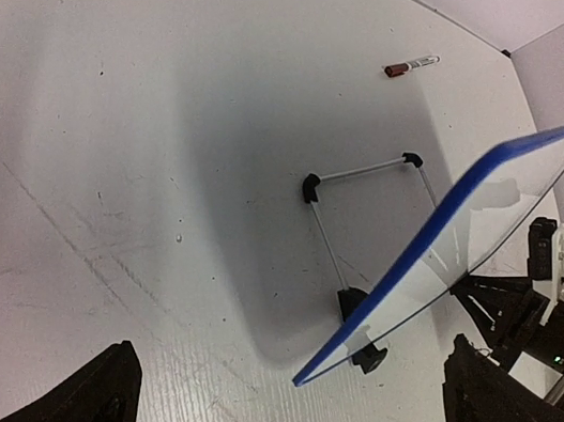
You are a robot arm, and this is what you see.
Are the gripper fingertips closer than 50cm to the marker? Answer yes or no.
=> Yes.
